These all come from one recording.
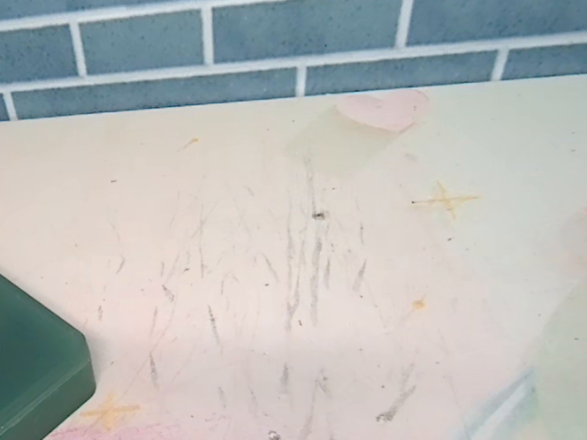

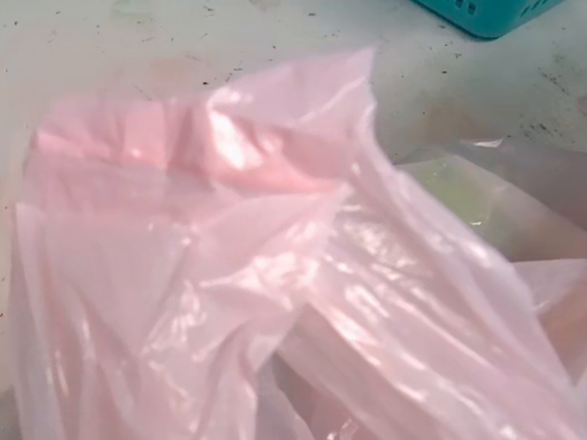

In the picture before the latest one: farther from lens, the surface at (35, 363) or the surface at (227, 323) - The surface at (227, 323).
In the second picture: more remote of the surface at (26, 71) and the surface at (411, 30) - The surface at (411, 30).
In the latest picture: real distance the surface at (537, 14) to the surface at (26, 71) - 367 mm.
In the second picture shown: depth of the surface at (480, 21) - 490 mm.
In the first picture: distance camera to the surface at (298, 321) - 266 mm.
